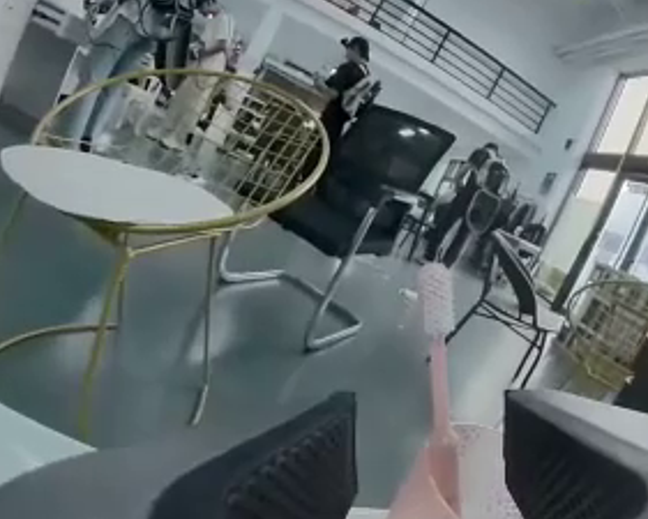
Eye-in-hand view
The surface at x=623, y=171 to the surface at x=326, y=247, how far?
5.00 m

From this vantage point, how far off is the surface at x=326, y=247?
1.07 m

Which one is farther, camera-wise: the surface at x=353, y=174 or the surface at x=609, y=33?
the surface at x=609, y=33

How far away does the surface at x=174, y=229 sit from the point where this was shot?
0.47 m

